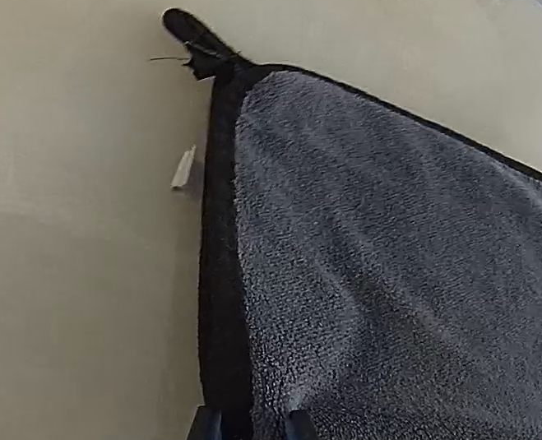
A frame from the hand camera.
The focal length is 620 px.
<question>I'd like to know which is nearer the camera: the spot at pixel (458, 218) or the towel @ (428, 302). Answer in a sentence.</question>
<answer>The closer one is the towel @ (428, 302).</answer>
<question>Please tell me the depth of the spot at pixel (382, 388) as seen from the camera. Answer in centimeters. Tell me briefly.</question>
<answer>Close to 18.5 cm.</answer>
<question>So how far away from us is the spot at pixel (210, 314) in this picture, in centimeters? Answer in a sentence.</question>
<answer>It's roughly 18.5 cm from the lens.</answer>
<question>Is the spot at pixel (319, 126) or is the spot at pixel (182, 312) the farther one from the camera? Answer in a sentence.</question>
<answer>The spot at pixel (319, 126) is the farther one.</answer>
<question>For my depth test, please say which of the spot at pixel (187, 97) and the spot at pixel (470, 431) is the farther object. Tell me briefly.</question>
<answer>Farther: the spot at pixel (187, 97)</answer>
